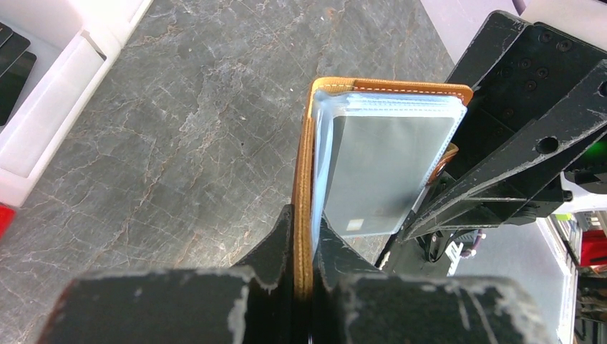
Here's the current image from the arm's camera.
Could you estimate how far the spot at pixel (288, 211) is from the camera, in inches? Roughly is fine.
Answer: 5
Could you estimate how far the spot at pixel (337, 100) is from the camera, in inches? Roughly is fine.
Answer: 5
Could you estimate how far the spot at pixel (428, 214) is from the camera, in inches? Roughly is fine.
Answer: 6
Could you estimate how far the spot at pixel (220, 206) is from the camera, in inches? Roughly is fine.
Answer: 10
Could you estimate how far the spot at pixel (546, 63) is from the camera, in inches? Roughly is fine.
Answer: 6
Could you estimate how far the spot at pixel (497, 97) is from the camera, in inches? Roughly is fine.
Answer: 7
